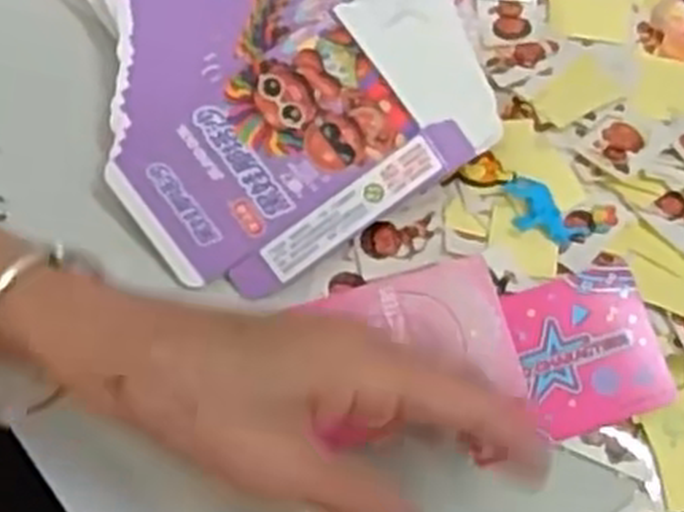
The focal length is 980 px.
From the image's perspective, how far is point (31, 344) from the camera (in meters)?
0.290

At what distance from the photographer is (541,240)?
0.414 metres

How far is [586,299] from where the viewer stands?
1.302ft

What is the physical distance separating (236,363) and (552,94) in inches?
9.33

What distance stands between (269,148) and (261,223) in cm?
3.2

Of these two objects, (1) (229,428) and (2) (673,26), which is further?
(2) (673,26)

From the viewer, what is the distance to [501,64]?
46.9 centimetres

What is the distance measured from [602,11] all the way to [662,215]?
0.122 meters

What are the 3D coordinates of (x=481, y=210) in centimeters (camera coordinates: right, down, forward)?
(6.2, -2.0, 43.1)

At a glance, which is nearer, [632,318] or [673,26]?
[632,318]

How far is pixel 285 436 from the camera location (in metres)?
0.285

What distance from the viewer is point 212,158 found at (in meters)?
0.420

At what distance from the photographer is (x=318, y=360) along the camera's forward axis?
28.9 cm

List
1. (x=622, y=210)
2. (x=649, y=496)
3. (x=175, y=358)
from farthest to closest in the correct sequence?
(x=622, y=210) > (x=649, y=496) > (x=175, y=358)

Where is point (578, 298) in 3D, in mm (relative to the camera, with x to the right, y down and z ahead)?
(97, 17, 397)

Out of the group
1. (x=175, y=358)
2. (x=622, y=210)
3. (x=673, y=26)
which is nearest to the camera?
(x=175, y=358)

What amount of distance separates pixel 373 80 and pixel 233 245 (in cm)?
9.2

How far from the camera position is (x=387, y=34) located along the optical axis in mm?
430

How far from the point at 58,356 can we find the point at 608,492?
0.727 ft

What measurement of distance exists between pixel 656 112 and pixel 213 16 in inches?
8.06

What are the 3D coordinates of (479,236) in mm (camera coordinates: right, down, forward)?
(60, -9, 425)

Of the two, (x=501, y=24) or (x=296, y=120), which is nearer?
(x=296, y=120)

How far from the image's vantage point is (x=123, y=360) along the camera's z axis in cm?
27.7
